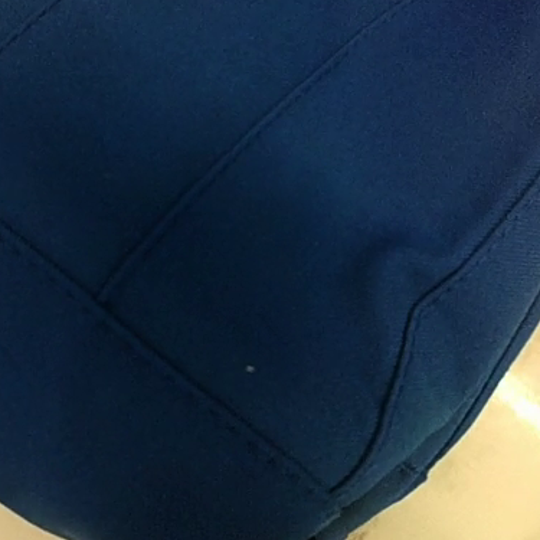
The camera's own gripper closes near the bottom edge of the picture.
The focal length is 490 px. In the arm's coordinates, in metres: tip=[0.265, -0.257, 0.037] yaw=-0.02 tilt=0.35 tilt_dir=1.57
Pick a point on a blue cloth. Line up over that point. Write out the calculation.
Blue cloth: pixel (180, 215)
Spot straight below the gripper: (226, 477)
Gap right in the image ≈ -0.009 m
Gap up in the image ≈ 0.064 m
Image right, in the arm's axes = (cos(yaw), sin(yaw)) = (cos(-0.02), sin(-0.02)) = (1.000, -0.020)
Image up, in the arm's axes = (-sin(yaw), cos(yaw)) = (0.020, 1.000)
Move = gap right * image right + gap up * image up = -0.009 * (1.000, -0.020) + 0.064 * (0.020, 1.000) = (-0.008, 0.064) m
New position = tip + move = (0.265, -0.257) + (-0.008, 0.064) = (0.257, -0.193) m
Length of the move = sqrt((-0.008)^2 + 0.064^2) = 0.064 m
Already lined up (within 0.02 m)? 0.064 >= 0.02, so no
